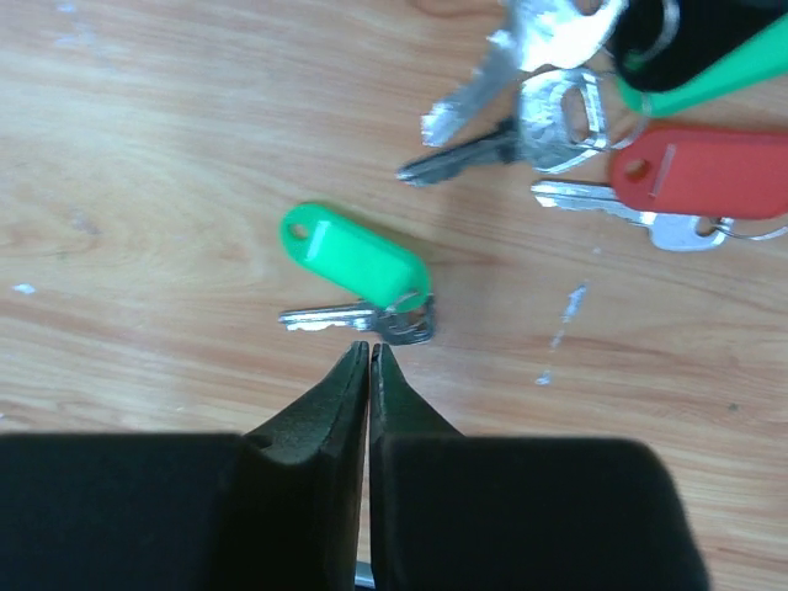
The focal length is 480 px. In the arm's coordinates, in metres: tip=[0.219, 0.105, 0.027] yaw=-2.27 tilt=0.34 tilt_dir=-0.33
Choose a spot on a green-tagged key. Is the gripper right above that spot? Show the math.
Green-tagged key: pixel (337, 249)
Spot straight below the gripper: (375, 331)
Gap right in the image ≈ -0.011 m
Gap up in the image ≈ 0.030 m
Image right, in the arm's axes = (cos(yaw), sin(yaw)) = (cos(-2.27), sin(-2.27)) = (-0.644, -0.765)
Image up, in the arm's axes = (-sin(yaw), cos(yaw)) = (0.765, -0.644)
Move = gap right × image right + gap up × image up = -0.011 × (-0.644, -0.765) + 0.030 × (0.765, -0.644) = (0.030, -0.011) m
Target = tip + move = (0.219, 0.105) + (0.030, -0.011) = (0.249, 0.094) m
Distance to move = √(0.030² + (-0.011)²) = 0.032 m
Lined up (within 0.02 m)? 0.032 ≥ 0.02, so no
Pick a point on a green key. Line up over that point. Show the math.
Green key: pixel (759, 60)
Spot straight below the gripper: (375, 331)
Gap right in the image ≈ 0.085 m
Gap up in the image ≈ 0.083 m
Image right, in the arm's axes = (cos(yaw), sin(yaw)) = (cos(-2.27), sin(-2.27)) = (-0.644, -0.765)
Image up, in the arm's axes = (-sin(yaw), cos(yaw)) = (0.765, -0.644)
Move = gap right × image right + gap up × image up = 0.085 × (-0.644, -0.765) + 0.083 × (0.765, -0.644) = (0.009, -0.118) m
Target = tip + move = (0.219, 0.105) + (0.009, -0.118) = (0.228, -0.013) m
Distance to move = √(0.009² + (-0.118)²) = 0.118 m
Lined up to begin with (within 0.02 m)? 0.118 ≥ 0.02, so no
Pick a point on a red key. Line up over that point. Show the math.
Red key: pixel (693, 171)
Spot straight below the gripper: (375, 331)
Gap right in the image ≈ 0.080 m
Gap up in the image ≈ 0.060 m
Image right, in the arm's axes = (cos(yaw), sin(yaw)) = (cos(-2.27), sin(-2.27)) = (-0.644, -0.765)
Image up, in the arm's axes = (-sin(yaw), cos(yaw)) = (0.765, -0.644)
Move = gap right × image right + gap up × image up = 0.080 × (-0.644, -0.765) + 0.060 × (0.765, -0.644) = (-0.006, -0.100) m
Target = tip + move = (0.219, 0.105) + (-0.006, -0.100) = (0.213, 0.005) m
Distance to move = √((-0.006)² + (-0.100)²) = 0.100 m
Lined up to begin with (within 0.02 m)? 0.100 ≥ 0.02, so no
